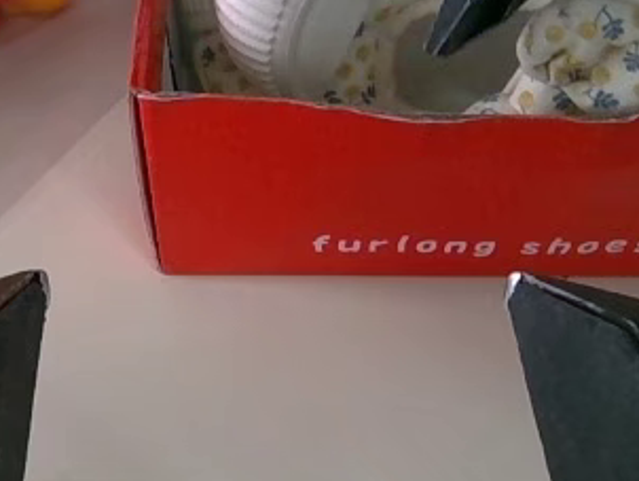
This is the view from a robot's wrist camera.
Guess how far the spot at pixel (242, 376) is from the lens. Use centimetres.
around 24.0 cm
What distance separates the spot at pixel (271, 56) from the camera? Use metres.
around 0.229 m
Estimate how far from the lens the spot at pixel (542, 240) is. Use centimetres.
around 24.3 cm
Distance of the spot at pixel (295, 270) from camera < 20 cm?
no
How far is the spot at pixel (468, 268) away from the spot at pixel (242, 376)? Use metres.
around 0.074 m
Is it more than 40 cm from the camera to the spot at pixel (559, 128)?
no
